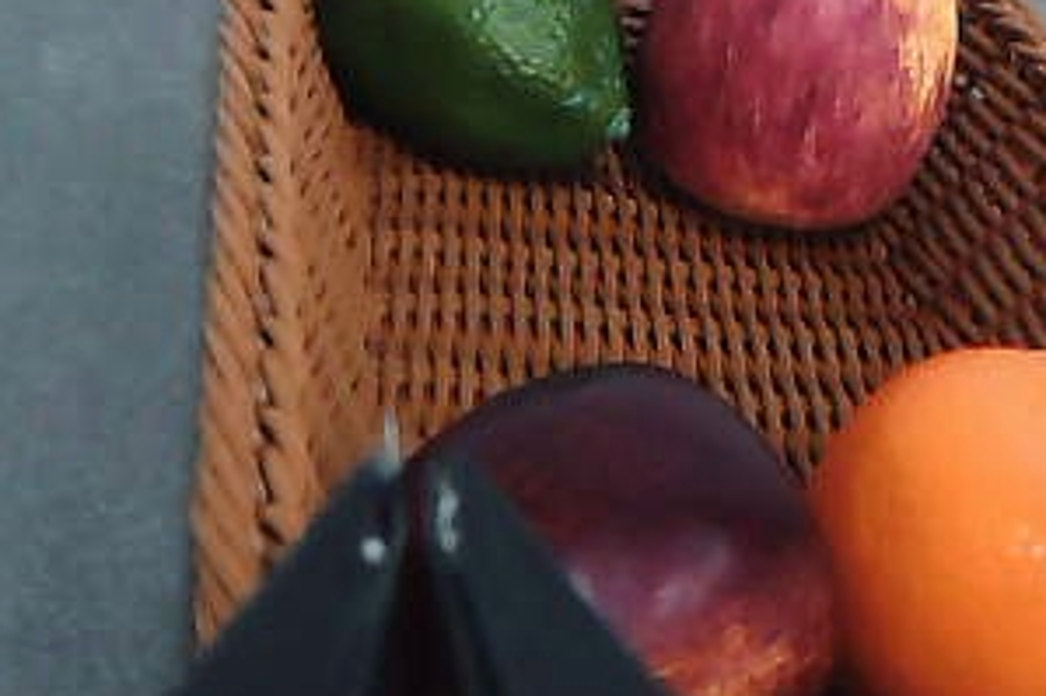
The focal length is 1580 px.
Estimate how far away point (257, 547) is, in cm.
19.7
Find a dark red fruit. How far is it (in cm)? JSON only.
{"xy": [666, 540], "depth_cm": 20.6}
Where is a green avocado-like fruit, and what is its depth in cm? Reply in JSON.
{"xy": [470, 26], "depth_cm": 35.2}
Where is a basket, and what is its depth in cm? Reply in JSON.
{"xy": [281, 337], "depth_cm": 23.0}
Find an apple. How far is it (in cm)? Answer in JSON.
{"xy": [795, 64], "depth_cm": 34.1}
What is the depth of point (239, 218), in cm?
25.4
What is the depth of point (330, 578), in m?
0.103
